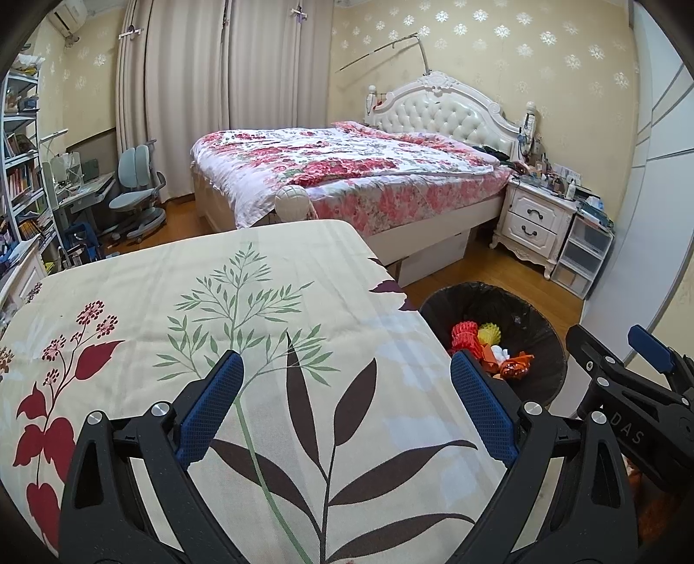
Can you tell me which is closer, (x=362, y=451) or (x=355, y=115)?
(x=362, y=451)

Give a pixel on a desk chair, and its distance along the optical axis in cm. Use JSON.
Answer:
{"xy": [135, 191], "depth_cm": 177.3}

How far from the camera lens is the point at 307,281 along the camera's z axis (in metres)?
0.333

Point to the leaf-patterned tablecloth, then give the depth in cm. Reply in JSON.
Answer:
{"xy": [217, 304], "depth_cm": 28.6}

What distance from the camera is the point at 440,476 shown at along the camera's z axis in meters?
0.151

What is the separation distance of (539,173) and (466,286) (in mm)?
1785

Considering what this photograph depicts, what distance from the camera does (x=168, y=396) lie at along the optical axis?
0.182m

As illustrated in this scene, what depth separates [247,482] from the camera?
138 millimetres

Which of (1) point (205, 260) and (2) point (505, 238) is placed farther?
(2) point (505, 238)

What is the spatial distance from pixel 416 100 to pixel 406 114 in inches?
7.66

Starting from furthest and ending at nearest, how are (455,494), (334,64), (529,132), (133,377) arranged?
(334,64) > (529,132) > (133,377) > (455,494)

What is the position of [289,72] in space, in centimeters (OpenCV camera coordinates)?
(-67.2, -237.2, 232.2)

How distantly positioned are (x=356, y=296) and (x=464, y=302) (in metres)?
0.259

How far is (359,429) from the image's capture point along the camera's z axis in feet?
0.605

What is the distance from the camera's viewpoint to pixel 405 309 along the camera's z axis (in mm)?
307

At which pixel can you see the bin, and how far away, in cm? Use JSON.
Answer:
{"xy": [535, 316], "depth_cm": 40.0}

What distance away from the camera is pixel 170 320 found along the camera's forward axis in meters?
0.257

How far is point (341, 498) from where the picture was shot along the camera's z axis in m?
0.137

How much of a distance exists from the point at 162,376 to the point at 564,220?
197.4 centimetres

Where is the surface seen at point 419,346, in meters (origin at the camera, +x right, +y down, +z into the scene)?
(0.073, 0.067, 0.262)
